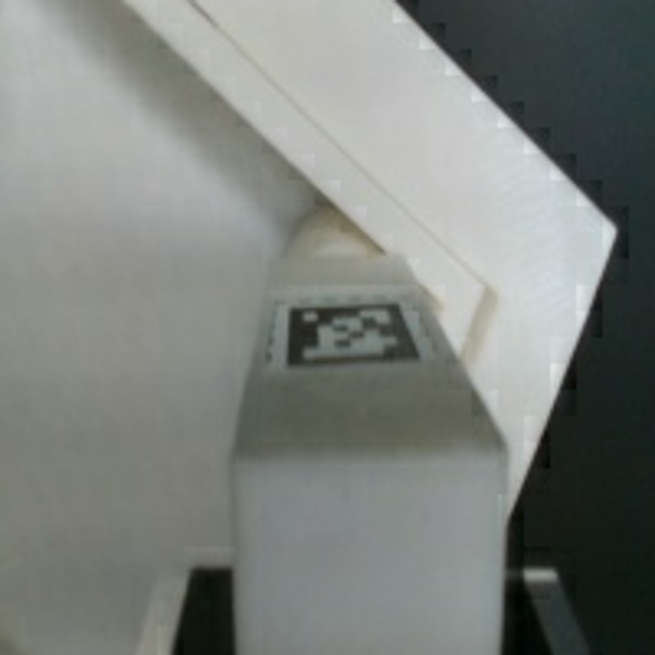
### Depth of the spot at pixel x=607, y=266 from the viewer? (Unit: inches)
Estimated at 5.9 in.

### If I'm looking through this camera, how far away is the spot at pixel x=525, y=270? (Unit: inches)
Looks like 4.7 in.

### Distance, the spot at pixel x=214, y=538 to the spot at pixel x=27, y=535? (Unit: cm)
About 5.6 cm, straight-line.

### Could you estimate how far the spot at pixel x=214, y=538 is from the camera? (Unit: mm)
It's 156 mm away.

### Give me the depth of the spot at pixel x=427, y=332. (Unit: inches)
Close to 3.1 in.

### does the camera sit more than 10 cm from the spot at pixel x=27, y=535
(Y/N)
Y

